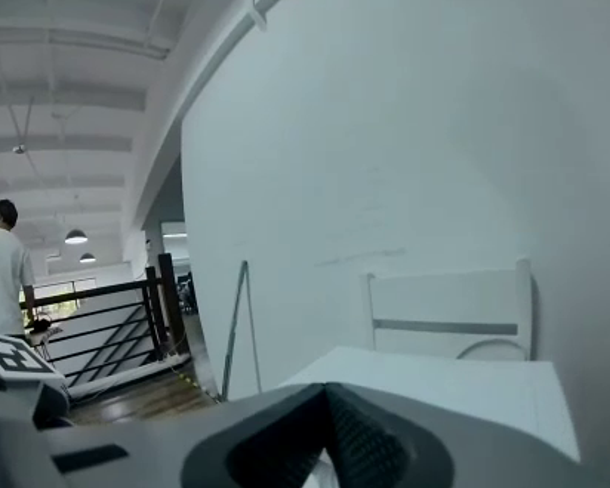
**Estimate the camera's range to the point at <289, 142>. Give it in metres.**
0.712 metres

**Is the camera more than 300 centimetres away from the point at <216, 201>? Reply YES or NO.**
NO

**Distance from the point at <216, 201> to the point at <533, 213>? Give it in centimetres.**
117.7 centimetres

